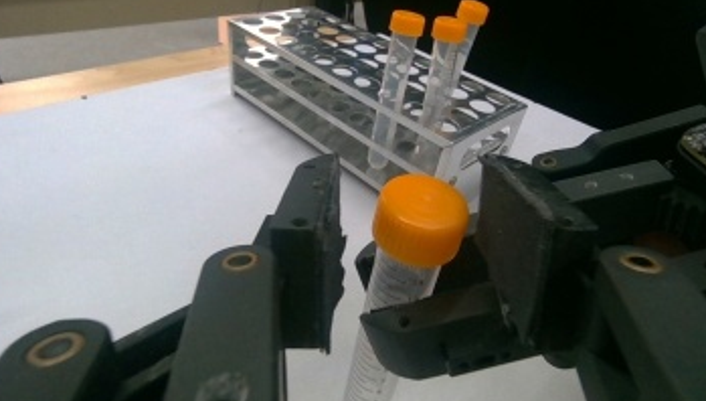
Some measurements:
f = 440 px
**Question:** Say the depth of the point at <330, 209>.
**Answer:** 9 cm.

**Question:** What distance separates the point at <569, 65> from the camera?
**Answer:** 100 cm.

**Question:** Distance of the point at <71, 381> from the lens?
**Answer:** 5 cm.

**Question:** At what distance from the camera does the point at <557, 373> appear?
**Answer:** 23 cm.

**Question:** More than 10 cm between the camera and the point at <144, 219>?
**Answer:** Yep.

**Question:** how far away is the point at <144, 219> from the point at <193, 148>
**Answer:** 9 cm.

